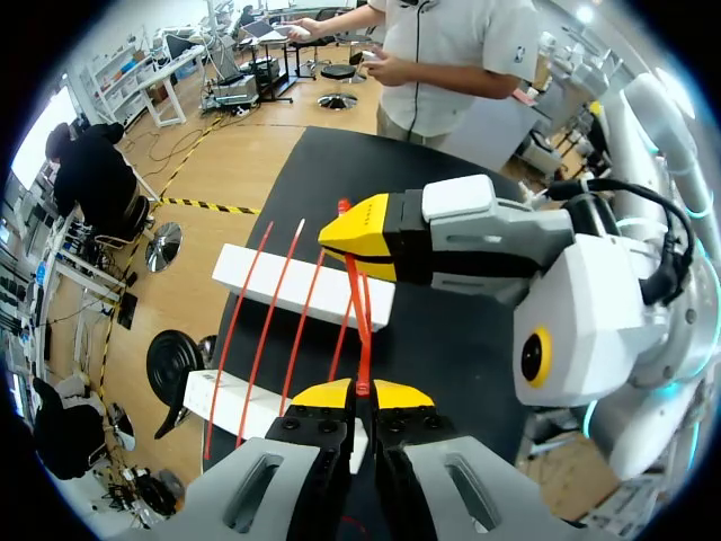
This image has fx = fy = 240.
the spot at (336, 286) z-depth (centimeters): 33.3
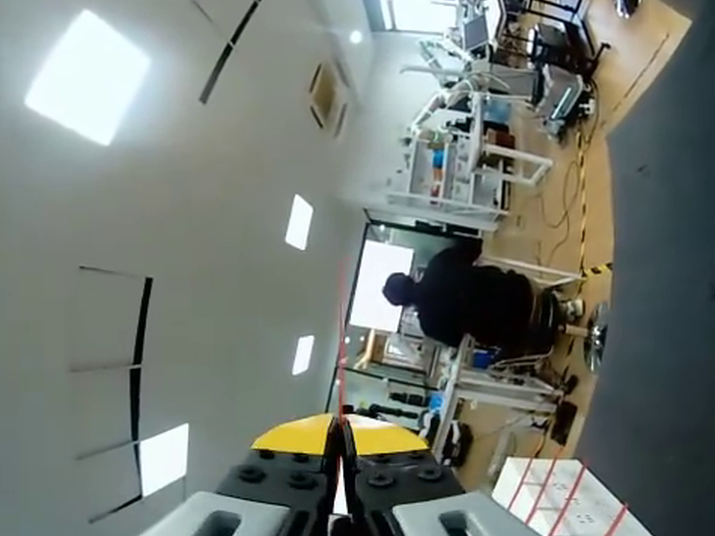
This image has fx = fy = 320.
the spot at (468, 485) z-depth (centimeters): 265.2
